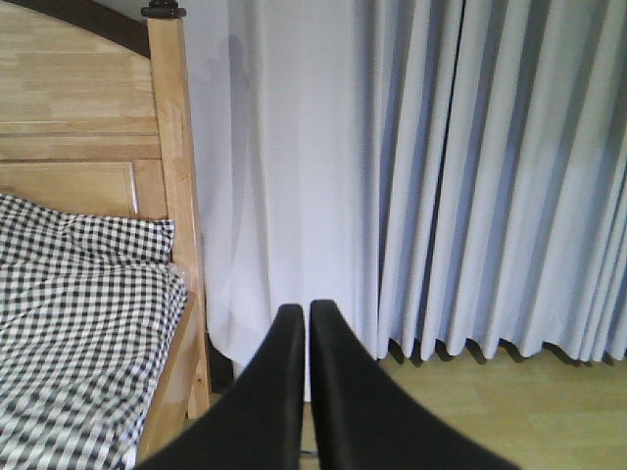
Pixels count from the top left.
How far away does point (281, 39) sit from the point where this was shot? Reply in plain English. The picture puts point (281, 39) at a depth of 3.7 feet.
How far away does point (79, 300) sit from the point where this was shot? Reply in plain English. The picture puts point (79, 300) at a depth of 3.0 feet.
How far away does point (583, 245) sit from the point where this was shot? Reply in plain English. The picture puts point (583, 245) at a depth of 4.8 feet.
How far away does point (501, 283) sit from the point where this was shot? Reply in plain English. The picture puts point (501, 283) at a depth of 4.8 feet.
